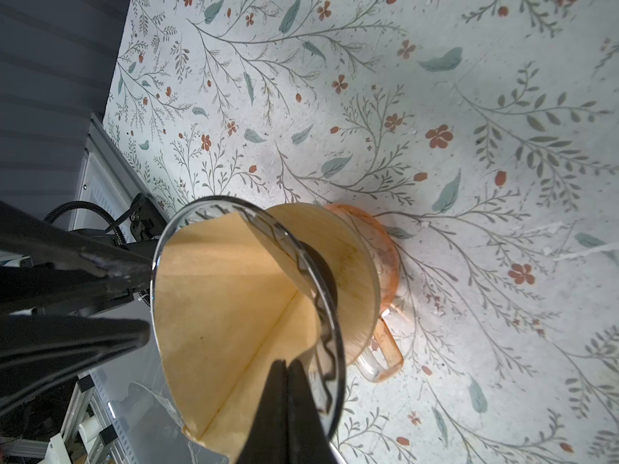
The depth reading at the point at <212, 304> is 5 inches.
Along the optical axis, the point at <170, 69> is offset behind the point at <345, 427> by 2 inches.
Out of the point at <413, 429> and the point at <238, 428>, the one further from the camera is the point at <413, 429>.
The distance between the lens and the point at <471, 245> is 8 inches.
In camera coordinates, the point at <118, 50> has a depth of 16 inches.
